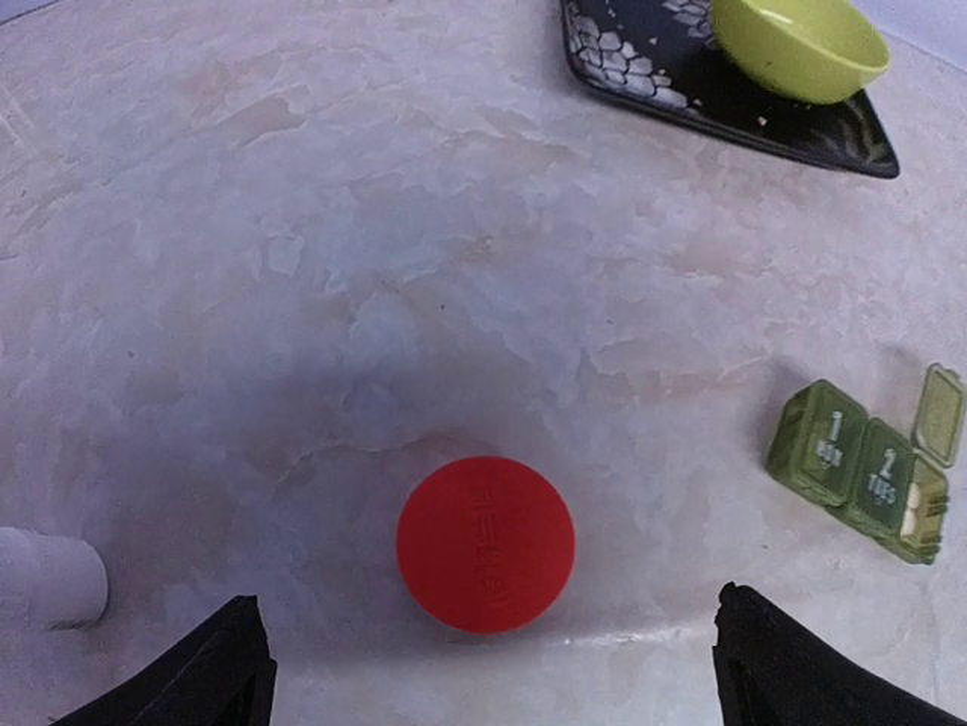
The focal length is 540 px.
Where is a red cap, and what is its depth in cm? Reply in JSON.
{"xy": [485, 536], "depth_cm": 14.4}
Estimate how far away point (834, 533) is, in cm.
17.1
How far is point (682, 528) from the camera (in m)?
0.167
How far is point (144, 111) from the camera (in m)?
0.212
